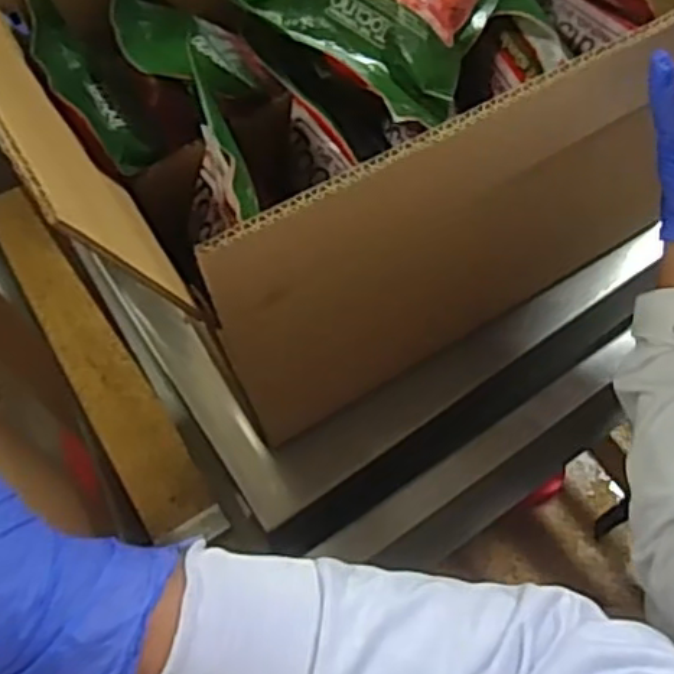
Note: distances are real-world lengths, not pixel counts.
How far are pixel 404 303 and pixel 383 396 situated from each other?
0.079 metres

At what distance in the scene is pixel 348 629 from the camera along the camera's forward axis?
0.351 meters

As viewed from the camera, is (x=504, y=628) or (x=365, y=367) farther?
(x=365, y=367)

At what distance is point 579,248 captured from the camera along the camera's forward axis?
694 millimetres

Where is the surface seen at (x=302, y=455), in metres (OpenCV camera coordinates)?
(-0.024, 0.090, 0.678)

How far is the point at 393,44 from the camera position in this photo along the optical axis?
53.5 centimetres

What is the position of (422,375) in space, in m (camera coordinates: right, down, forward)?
(0.072, 0.031, 0.704)

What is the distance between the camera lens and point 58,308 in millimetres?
1671

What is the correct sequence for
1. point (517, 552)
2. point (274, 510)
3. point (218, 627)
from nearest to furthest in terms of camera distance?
point (218, 627), point (274, 510), point (517, 552)

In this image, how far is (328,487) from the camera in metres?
0.671

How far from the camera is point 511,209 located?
629 millimetres

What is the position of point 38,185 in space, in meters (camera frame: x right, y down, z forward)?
(-0.126, -0.066, 0.378)

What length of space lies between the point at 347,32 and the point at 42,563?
1.179 ft

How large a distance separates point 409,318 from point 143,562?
0.365m

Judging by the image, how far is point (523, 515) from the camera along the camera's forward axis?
1420mm

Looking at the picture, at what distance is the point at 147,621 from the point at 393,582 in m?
0.101

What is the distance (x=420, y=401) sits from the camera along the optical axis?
70.5cm

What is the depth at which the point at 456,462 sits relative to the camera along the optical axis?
2.076ft

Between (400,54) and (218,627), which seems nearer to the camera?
(218,627)

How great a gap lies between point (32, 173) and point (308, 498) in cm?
36.7

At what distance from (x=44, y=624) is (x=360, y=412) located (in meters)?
0.388

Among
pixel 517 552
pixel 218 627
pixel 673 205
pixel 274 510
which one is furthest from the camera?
pixel 517 552

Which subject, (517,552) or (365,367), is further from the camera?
(517,552)
